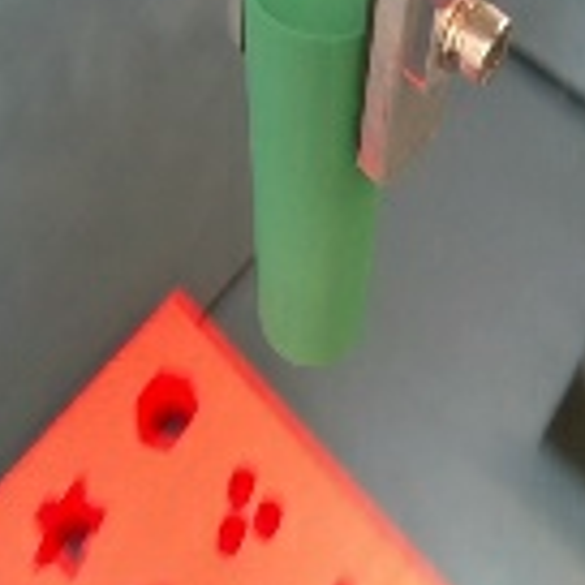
### Figure out whether the slim green cylinder peg located at 311,131 or the spot at pixel 6,359 is nearer the camera. Answer in a sentence.
Checking the spot at pixel 6,359 against the slim green cylinder peg located at 311,131, the one with less depth is the slim green cylinder peg located at 311,131.

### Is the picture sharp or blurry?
Somewhat blurry.

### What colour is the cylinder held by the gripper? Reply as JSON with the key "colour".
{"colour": "green"}

### How far off is the spot at pixel 191,436 from whoever took this picture, in inches? Answer in a sentence.
Looking through the camera, the spot at pixel 191,436 is about 15 inches away.

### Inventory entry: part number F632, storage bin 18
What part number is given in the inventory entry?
Part number F632

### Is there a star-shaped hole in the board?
Yes, the board has a star-shaped hole.

